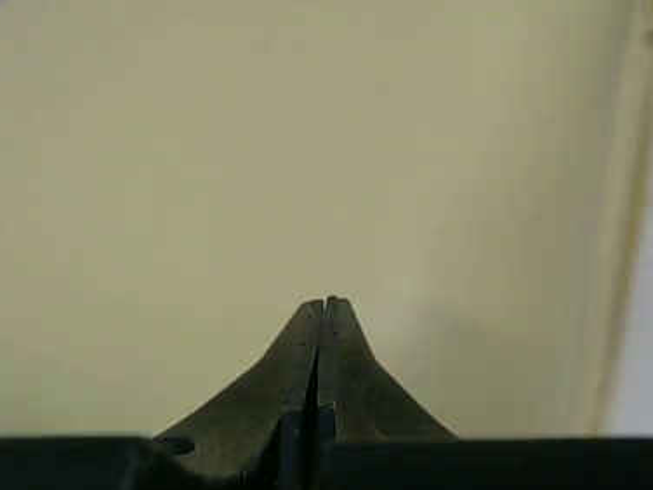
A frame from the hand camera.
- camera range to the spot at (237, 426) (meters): 0.081
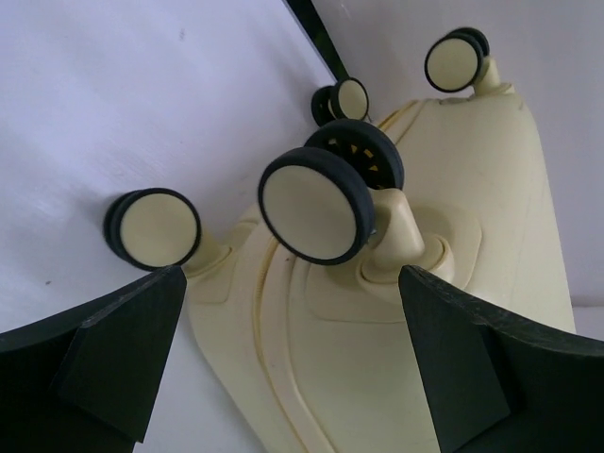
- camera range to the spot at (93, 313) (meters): 0.093
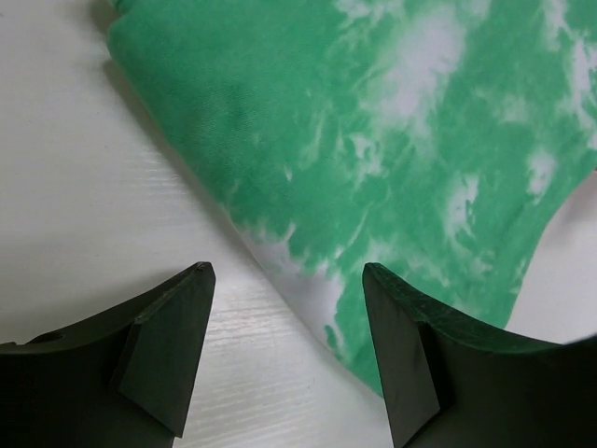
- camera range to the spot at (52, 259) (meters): 0.141
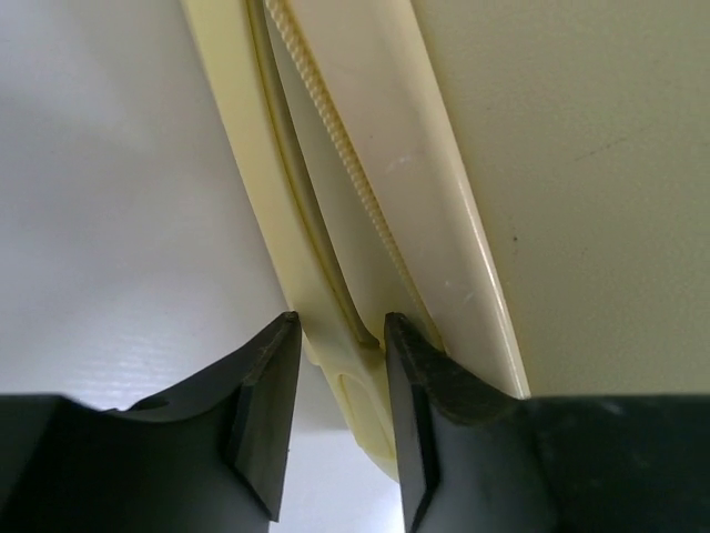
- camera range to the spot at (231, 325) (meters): 0.191
